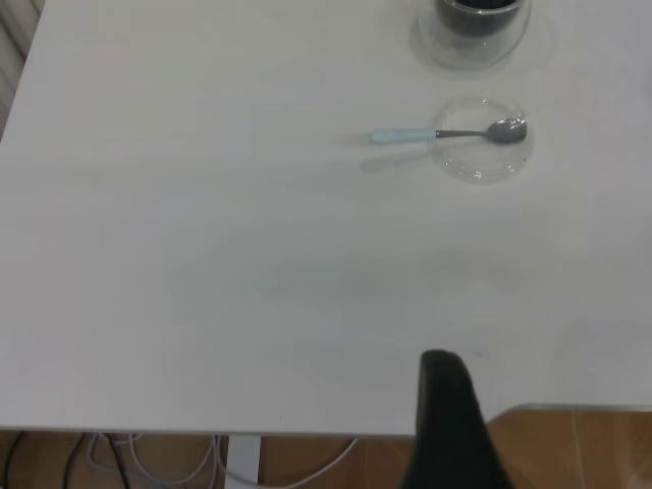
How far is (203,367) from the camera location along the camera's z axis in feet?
1.563

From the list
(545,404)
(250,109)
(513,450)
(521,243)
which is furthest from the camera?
(513,450)

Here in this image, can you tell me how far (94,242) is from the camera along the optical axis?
20.63 inches

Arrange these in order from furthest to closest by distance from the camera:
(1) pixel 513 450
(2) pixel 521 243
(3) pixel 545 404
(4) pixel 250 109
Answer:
(1) pixel 513 450
(4) pixel 250 109
(2) pixel 521 243
(3) pixel 545 404

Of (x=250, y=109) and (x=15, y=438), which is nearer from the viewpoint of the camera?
(x=250, y=109)

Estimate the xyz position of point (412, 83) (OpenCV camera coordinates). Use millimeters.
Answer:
(74, -158, 585)

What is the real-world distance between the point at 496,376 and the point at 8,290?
390 mm

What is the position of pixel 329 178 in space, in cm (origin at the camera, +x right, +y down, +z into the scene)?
(-0.3, -6.4, 54.4)

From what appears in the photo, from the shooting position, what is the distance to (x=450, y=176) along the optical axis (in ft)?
1.773

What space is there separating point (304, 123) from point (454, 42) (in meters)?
0.154

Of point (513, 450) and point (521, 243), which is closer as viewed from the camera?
point (521, 243)

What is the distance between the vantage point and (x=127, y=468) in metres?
1.194

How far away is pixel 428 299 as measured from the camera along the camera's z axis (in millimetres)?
493

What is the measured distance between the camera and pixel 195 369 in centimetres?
47.6

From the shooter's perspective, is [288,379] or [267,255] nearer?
[288,379]

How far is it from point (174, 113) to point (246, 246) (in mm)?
155

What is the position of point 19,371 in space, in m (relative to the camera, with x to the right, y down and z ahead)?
(-0.238, 0.091, 0.480)

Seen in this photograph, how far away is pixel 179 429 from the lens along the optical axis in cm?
45.8

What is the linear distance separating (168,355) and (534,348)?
0.278 m

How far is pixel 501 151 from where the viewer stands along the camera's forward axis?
547 millimetres

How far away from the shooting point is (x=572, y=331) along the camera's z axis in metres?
0.478

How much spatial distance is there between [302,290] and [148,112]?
0.756ft

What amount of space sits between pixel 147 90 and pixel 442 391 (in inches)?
21.68
